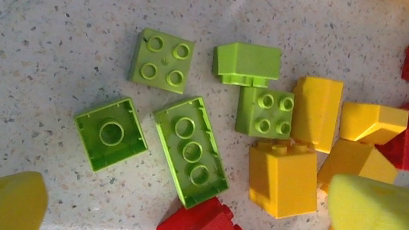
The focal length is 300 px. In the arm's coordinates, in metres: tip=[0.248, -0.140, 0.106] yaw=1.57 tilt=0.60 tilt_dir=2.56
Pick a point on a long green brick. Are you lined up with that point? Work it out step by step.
Long green brick: pixel (191, 150)
Spot straight below the gripper: (136, 142)
Gap right in the image ≈ 0.036 m
Gap up in the image ≈ -0.008 m
Image right, in the arm's axes = (cos(yaw), sin(yaw)) = (cos(1.57), sin(1.57)) = (0.001, 1.000)
Image up, in the arm's axes = (-sin(yaw), cos(yaw)) = (-1.000, 0.001)
Move = gap right * image right + gap up * image up = 0.036 * (0.001, 1.000) + (-0.008) * (-1.000, 0.001) = (0.008, 0.036) m
Target = tip + move = (0.248, -0.140) + (0.008, 0.036) = (0.256, -0.104) m
Distance to move = sqrt(0.008^2 + 0.036^2) = 0.037 m
Lined up (within 0.02 m)? 0.037 >= 0.02, so no
